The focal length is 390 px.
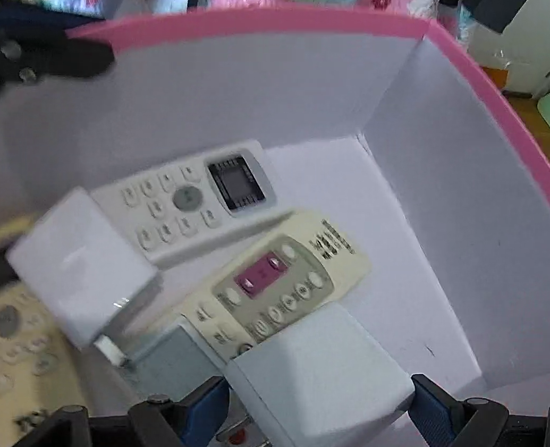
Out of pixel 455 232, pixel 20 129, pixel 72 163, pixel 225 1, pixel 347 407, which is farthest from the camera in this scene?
pixel 225 1

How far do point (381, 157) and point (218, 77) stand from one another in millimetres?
129

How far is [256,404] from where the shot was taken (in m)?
0.122

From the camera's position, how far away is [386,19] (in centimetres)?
18.3

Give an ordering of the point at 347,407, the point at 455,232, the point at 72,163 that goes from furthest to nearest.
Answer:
1. the point at 455,232
2. the point at 72,163
3. the point at 347,407

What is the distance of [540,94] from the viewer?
73.66 inches

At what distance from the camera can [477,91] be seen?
0.177m

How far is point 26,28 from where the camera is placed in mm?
102

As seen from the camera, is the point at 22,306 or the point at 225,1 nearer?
the point at 22,306

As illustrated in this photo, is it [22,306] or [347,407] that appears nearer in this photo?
[347,407]

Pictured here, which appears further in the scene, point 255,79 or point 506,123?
point 255,79

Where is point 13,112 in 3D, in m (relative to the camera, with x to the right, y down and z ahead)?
(-0.112, -0.053, 0.139)

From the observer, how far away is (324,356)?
129mm

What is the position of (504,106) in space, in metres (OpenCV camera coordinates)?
(0.109, -0.063, 0.166)

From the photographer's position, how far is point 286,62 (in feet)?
0.625

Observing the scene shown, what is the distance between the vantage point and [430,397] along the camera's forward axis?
0.106m

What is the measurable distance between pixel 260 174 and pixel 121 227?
8.3 centimetres

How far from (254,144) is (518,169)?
148 millimetres

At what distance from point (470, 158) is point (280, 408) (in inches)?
6.19

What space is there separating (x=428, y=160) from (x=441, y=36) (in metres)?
0.075

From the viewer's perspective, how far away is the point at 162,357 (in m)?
0.162

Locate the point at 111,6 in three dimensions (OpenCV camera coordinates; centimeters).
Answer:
(-29.9, -40.5, 60.1)

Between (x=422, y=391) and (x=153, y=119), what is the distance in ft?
0.557
